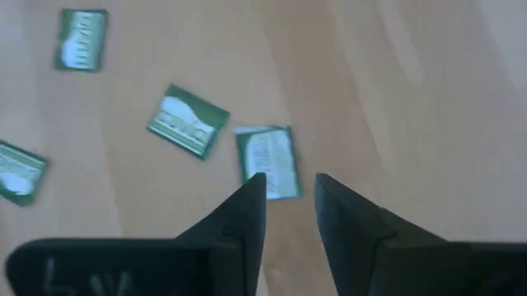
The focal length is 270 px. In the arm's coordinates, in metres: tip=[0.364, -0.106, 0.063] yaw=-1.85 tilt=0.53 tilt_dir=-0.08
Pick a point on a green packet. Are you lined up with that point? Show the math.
Green packet: pixel (268, 159)
Going straight down, the gripper lands at: (291, 191)
Error right in the picture ≈ -0.015 m
Error up in the picture ≈ 0.022 m
Picture right, in the arm's axes = (cos(yaw), sin(yaw)) = (cos(-1.85), sin(-1.85)) = (-0.276, -0.961)
Picture up, in the arm's axes = (-sin(yaw), cos(yaw)) = (0.961, -0.276)
Move = error right × picture right + error up × picture up = -0.015 × (-0.276, -0.961) + 0.022 × (0.961, -0.276) = (0.025, 0.008) m
Target = tip + move = (0.364, -0.106) + (0.025, 0.008) = (0.389, -0.098) m
Length of the move = √(0.025² + 0.008²) = 0.026 m
Lined up (within 0.02 m)? 0.026 ≥ 0.02, so no
